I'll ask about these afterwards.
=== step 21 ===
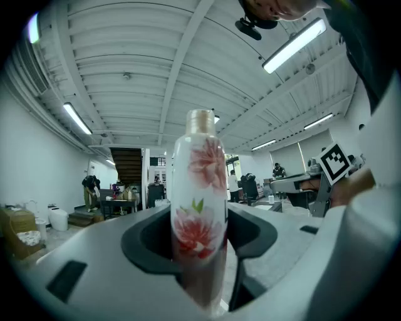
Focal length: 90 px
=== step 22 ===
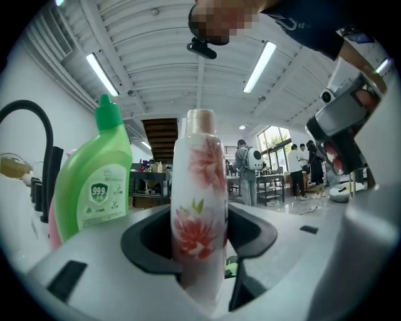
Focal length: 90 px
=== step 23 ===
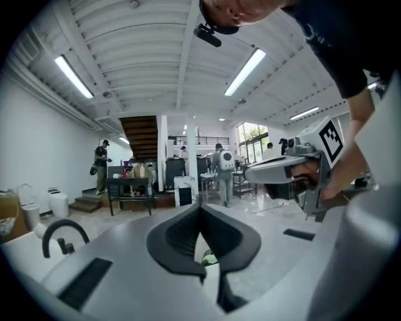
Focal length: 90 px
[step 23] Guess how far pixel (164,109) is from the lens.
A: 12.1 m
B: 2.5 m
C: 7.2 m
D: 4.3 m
B

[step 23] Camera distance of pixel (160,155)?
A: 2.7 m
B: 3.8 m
A

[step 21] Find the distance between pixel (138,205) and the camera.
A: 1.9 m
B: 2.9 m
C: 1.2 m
B

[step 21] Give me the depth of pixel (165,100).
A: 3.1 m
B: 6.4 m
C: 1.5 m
C

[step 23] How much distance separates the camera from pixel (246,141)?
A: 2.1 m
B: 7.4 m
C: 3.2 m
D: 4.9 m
D

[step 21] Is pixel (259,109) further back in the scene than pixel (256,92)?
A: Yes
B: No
A

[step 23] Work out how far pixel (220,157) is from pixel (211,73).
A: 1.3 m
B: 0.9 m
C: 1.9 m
C

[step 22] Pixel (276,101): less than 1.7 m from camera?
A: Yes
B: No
B

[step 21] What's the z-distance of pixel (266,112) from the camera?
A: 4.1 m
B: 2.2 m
B

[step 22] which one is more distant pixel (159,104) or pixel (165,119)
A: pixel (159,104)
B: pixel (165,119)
B

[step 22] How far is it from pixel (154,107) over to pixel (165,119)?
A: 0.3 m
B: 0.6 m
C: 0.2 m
B

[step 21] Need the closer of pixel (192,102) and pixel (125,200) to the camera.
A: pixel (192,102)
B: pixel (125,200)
A

